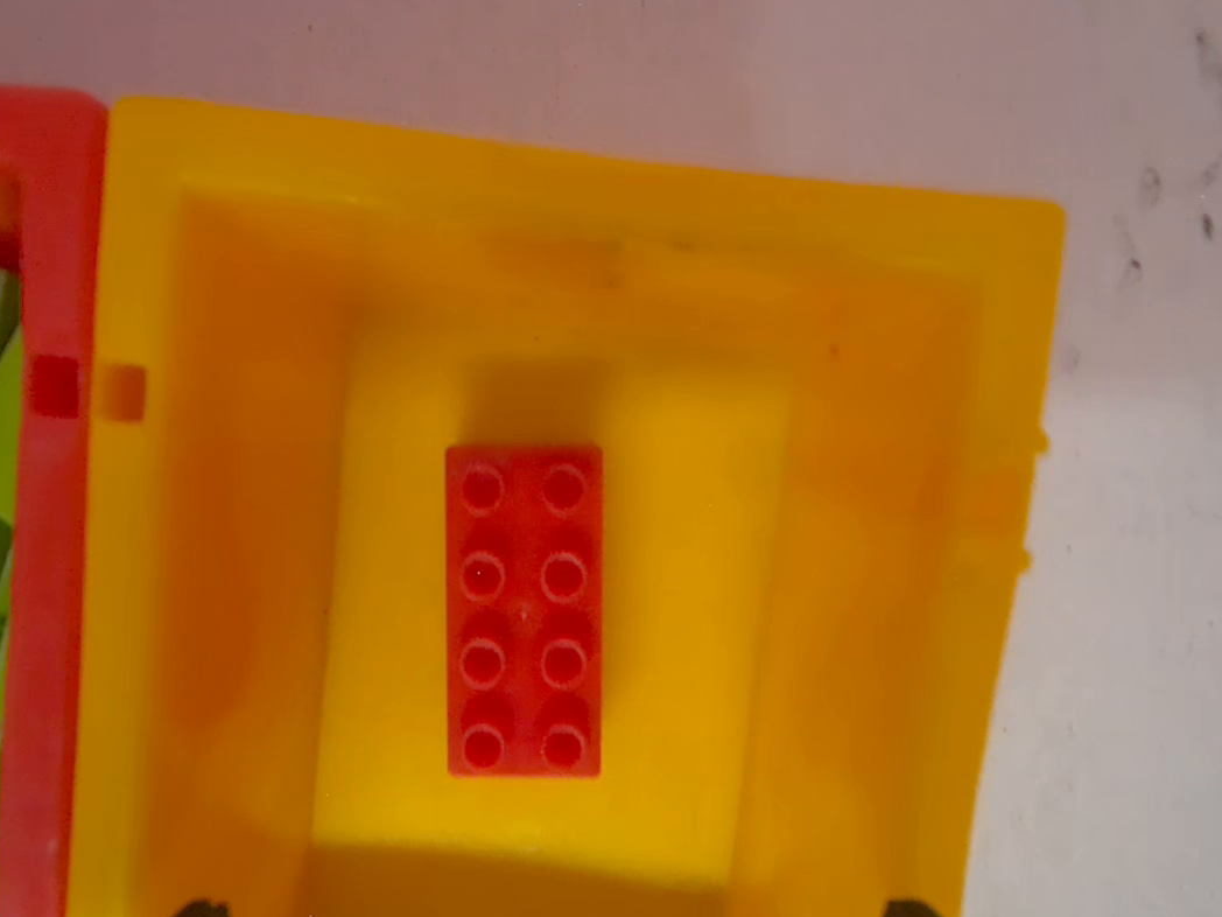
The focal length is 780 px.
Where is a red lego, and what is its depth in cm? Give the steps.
Location: (521, 495)
Edges: (524, 449), (524, 775)
Span in pixels = 775 − 449 = 326 px
Physical span ≈ 6.0 cm
Distance = focal length × physical span ÷ span in pixels = 780 × 6.0 ÷ 326 = 14.4 cm
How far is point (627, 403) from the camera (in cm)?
17.0
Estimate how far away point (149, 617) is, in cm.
10.3
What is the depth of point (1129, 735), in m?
0.177
